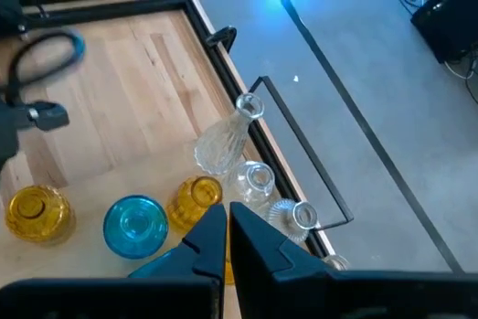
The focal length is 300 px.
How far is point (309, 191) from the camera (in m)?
1.544
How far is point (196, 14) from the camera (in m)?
0.609
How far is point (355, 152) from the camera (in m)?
1.717
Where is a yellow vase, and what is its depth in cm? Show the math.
Position in the image: (39, 214)
Opposite edges: (36, 242), (46, 185)
Span in the image = √((46 − 36)² + (242 − 185)²) = 58 px
Actual span ≈ 5.8 cm
Distance = focal length × actual span / span in the image = 300 × 5.8 / 58 = 30.0 cm
